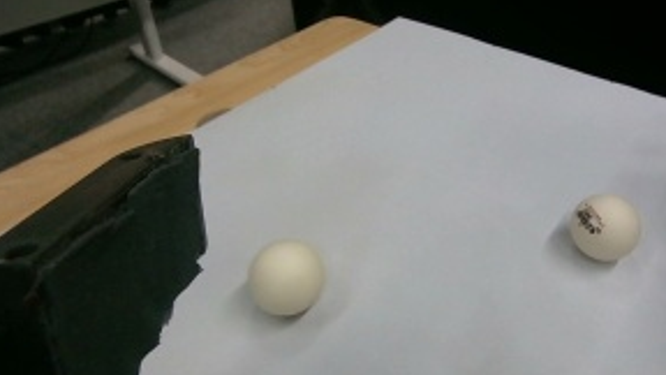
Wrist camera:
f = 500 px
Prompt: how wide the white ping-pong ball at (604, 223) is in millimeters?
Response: ~38 millimetres

